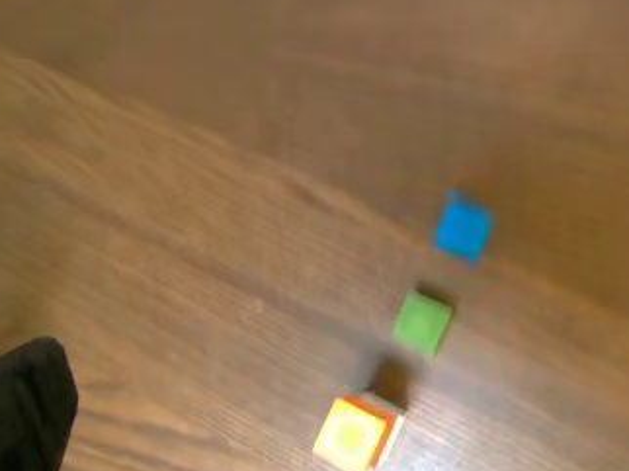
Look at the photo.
Query: If the arm carries something sideways from the small orange cube at pixel (364, 421) to the blue cube at pixel (463, 229), which direction does it move across the picture, right or left?
A: right B: left
Result: A
Query: Printing this photo line by line beginning at the top, would the small orange cube at pixel (364, 421) start printing earlier than the blue cube at pixel (463, 229)?
A: no B: yes
Result: A
Query: After rotating the photo 90 degrees counterclockwise, is the small orange cube at pixel (364, 421) higher or lower than the blue cube at pixel (463, 229)?
A: higher B: lower
Result: B
